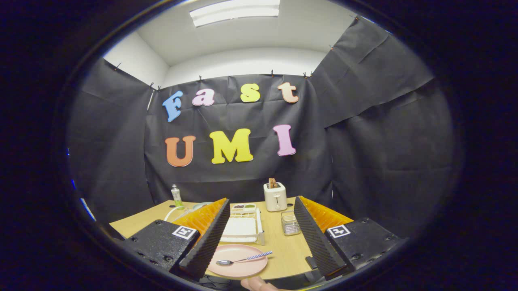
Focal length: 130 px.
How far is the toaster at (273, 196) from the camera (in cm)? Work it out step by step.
Real size ≈ 12.4 cm
Edges: (264, 198), (286, 195)
Size in the image = √((286 - 264)² + (198 - 195)²) = 22 px
Depth = focal length · real size / size in the image = 130 · 12.4 / 22 = 73.3 cm
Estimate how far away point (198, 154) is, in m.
0.995
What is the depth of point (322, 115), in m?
1.153
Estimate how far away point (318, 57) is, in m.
1.359
